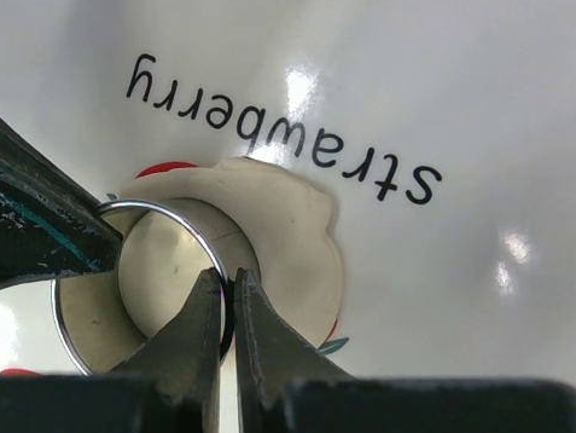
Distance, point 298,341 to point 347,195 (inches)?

About 2.9 inches

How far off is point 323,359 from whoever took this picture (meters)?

About 0.084 meters

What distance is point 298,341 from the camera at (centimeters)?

About 9.4 centimeters

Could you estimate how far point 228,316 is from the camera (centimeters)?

About 12.4 centimeters

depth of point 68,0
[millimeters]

About 179 millimeters

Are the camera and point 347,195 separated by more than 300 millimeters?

No

